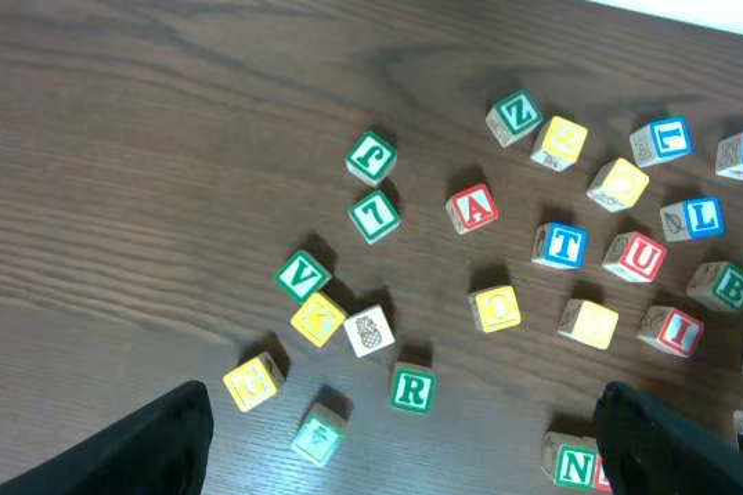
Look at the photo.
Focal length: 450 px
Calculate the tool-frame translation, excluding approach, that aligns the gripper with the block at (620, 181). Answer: 6.9 inches to the right and 1.4 inches down
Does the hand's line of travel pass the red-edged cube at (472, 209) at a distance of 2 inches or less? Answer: No
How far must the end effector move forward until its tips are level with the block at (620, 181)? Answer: 10.7 inches
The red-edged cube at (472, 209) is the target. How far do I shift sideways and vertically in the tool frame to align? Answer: 2.2 inches to the right and 2.1 inches down
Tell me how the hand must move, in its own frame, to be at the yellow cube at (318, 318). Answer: 2.4 inches to the left, 4.8 inches down and 8.2 inches forward
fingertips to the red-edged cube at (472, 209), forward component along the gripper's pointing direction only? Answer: 10.1 inches
